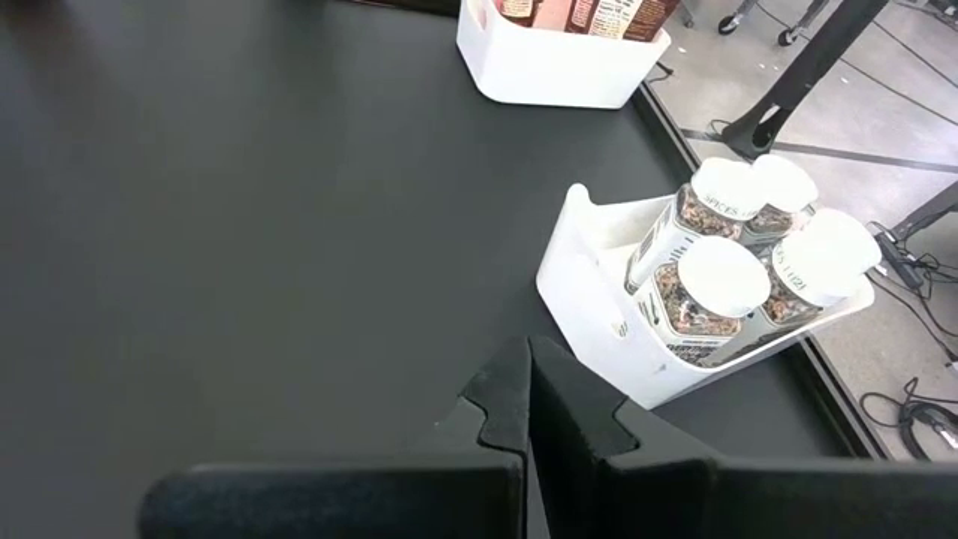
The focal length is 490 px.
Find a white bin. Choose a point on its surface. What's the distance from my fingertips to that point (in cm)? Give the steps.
Where the fingertips would meet: pixel (527, 355), depth ≈ 10.9 cm
White bin: pixel (533, 66), depth ≈ 46.0 cm
Forward = object depth - fingertip depth = 46.0 - 10.9 = 35.1 cm
Right of the fingertips ≈ 4.0 cm
Down from the fingertips ≈ -21.3 cm
Straight-line distance = sqrt(forward^2 + right^2 + down^2) = sqrt(35.1^2 + 4.0^2 + (-21.3)^2) = 41.3 cm
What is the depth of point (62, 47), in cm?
36.8
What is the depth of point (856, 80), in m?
3.108
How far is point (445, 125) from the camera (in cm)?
44.3
